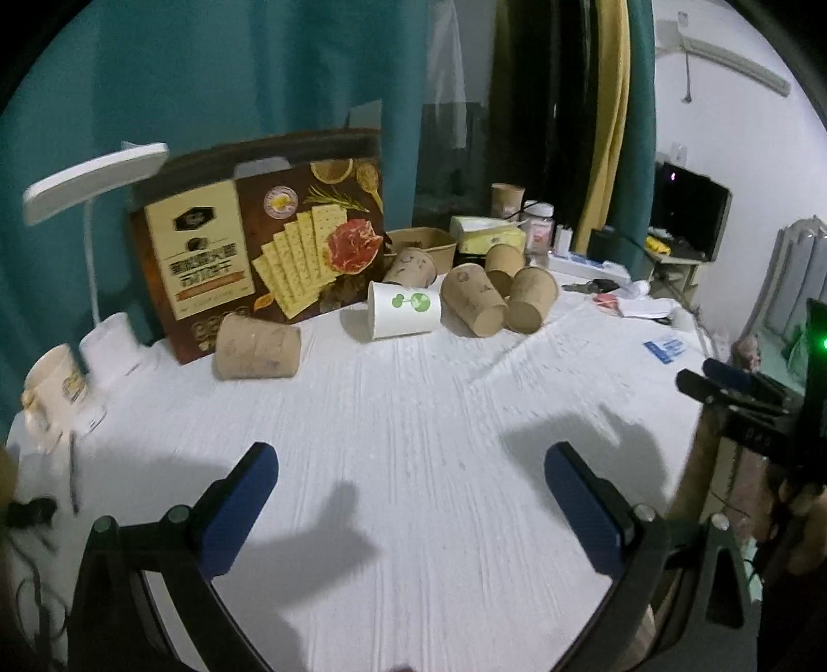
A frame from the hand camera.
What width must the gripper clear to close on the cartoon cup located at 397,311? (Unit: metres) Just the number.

0.056

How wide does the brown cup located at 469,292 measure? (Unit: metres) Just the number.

0.059

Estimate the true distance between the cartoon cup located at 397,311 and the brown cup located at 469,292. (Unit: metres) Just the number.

0.098

